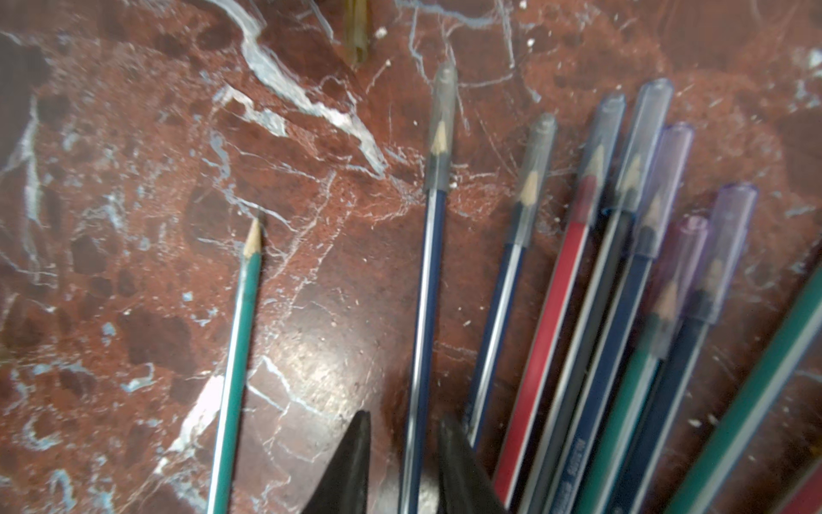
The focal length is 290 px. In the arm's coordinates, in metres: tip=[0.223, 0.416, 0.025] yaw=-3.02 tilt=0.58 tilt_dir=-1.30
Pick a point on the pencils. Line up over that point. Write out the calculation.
Pencils: at (593, 315)
Spot straight below the gripper: (406, 412)
Offset right in the picture ≈ 0.066 m
Offset up in the picture ≈ 0.033 m
Picture right, in the arm's axes = (cos(yaw), sin(yaw)) = (cos(-3.02), sin(-3.02)) = (-0.993, -0.121)
Picture up, in the arm's axes = (-sin(yaw), cos(yaw)) = (0.121, -0.993)
Move = offset right · picture right + offset up · picture up = 0.066 · (-0.993, -0.121) + 0.033 · (0.121, -0.993) = (-0.062, -0.041) m
Goal = tip + move = (0.223, 0.416) + (-0.062, -0.041) = (0.161, 0.375) m
Distance to move = √((-0.062)² + (-0.041)²) = 0.074 m
Lined up before the move (within 0.02 m)? 0.074 ≥ 0.02, so no
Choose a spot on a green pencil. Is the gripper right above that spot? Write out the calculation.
Green pencil: at (238, 333)
Spot straight below the gripper: (406, 412)
Offset right in the picture ≈ -0.065 m
Offset up in the picture ≈ 0.025 m
Picture right, in the arm's axes = (cos(yaw), sin(yaw)) = (cos(-3.02), sin(-3.02)) = (-0.993, -0.121)
Picture up, in the arm's axes = (-sin(yaw), cos(yaw)) = (0.121, -0.993)
Move = offset right · picture right + offset up · picture up = -0.065 · (-0.993, -0.121) + 0.025 · (0.121, -0.993) = (0.068, -0.017) m
Goal = tip + move = (0.223, 0.416) + (0.068, -0.017) = (0.291, 0.399) m
Distance to move = √(0.068² + (-0.017)²) = 0.070 m
Lined up (within 0.02 m)? 0.070 ≥ 0.02, so no
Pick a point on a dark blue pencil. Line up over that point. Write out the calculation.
Dark blue pencil: at (420, 311)
Spot straight below the gripper: (406, 412)
Offset right in the picture ≈ 0.005 m
Offset up in the picture ≈ 0.034 m
Picture right, in the arm's axes = (cos(yaw), sin(yaw)) = (cos(-3.02), sin(-3.02)) = (-0.993, -0.121)
Picture up, in the arm's axes = (-sin(yaw), cos(yaw)) = (0.121, -0.993)
Move = offset right · picture right + offset up · picture up = 0.005 · (-0.993, -0.121) + 0.034 · (0.121, -0.993) = (-0.001, -0.034) m
Goal = tip + move = (0.223, 0.416) + (-0.001, -0.034) = (0.222, 0.382) m
Distance to move = √((-0.001)² + (-0.034)²) = 0.034 m
Lined up before the move (within 0.02 m)? 0.034 ≥ 0.02, so no
